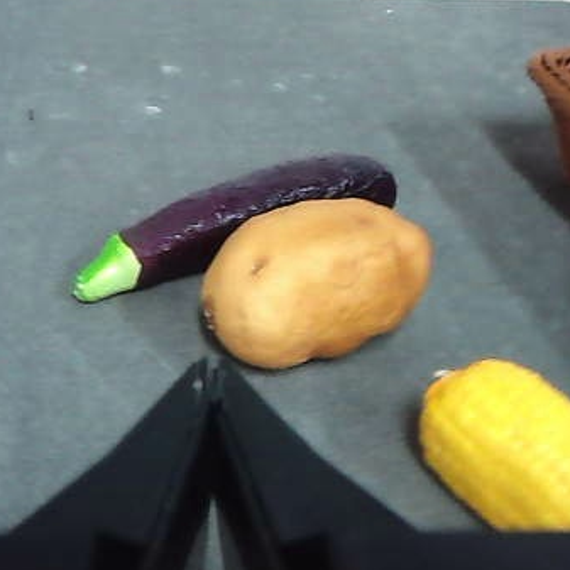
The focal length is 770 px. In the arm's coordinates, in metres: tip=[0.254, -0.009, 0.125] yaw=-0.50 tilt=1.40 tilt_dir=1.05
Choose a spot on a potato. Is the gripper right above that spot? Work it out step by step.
Potato: at (317, 278)
Where the gripper would land: below the image
Offset right in the image ~ 0.044 m
Offset up in the image ~ 0.130 m
Image right, in the arm's axes = (cos(yaw), sin(yaw)) = (cos(-0.50), sin(-0.50)) = (0.878, -0.479)
Image up, in the arm's axes = (-sin(yaw), cos(yaw)) = (0.479, 0.878)
Move = offset right * image right + offset up * image up = 0.044 * (0.878, -0.479) + 0.130 * (0.479, 0.878) = (0.101, 0.093) m
New position = tip + move = (0.254, -0.009) + (0.101, 0.093) = (0.355, 0.084) m
Length of the move = sqrt(0.101**2 + 0.093**2) = 0.137 m
Lined up (within 0.02 m)? 0.137 >= 0.02, so no
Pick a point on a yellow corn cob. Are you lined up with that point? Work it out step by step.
Yellow corn cob: at (508, 440)
Where the gripper would land: below the image
Offset right in the image ~ 0.097 m
Offset up in the image ~ 0.068 m
Image right, in the arm's axes = (cos(yaw), sin(yaw)) = (cos(-0.50), sin(-0.50)) = (0.878, -0.479)
Image up, in the arm's axes = (-sin(yaw), cos(yaw)) = (0.479, 0.878)
Move = offset right * image right + offset up * image up = 0.097 * (0.878, -0.479) + 0.068 * (0.479, 0.878) = (0.118, 0.013) m
New position = tip + move = (0.254, -0.009) + (0.118, 0.013) = (0.372, 0.004) m
Length of the move = sqrt(0.118**2 + 0.013**2) = 0.119 m
Lined up (within 0.02 m)? 0.119 >= 0.02, so no
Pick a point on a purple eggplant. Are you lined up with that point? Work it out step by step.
Purple eggplant: at (176, 241)
Where the gripper would land: below the image
Offset right in the image ~ -0.007 m
Offset up in the image ~ 0.183 m
Image right, in the arm's axes = (cos(yaw), sin(yaw)) = (cos(-0.50), sin(-0.50)) = (0.878, -0.479)
Image up, in the arm's axes = (-sin(yaw), cos(yaw)) = (0.479, 0.878)
Move = offset right * image right + offset up * image up = -0.007 * (0.878, -0.479) + 0.183 * (0.479, 0.878) = (0.082, 0.164) m
New position = tip + move = (0.254, -0.009) + (0.082, 0.164) = (0.336, 0.155) m
Length of the move = sqrt(0.082**2 + 0.164**2) = 0.183 m
Lined up (within 0.02 m)? 0.183 >= 0.02, so no
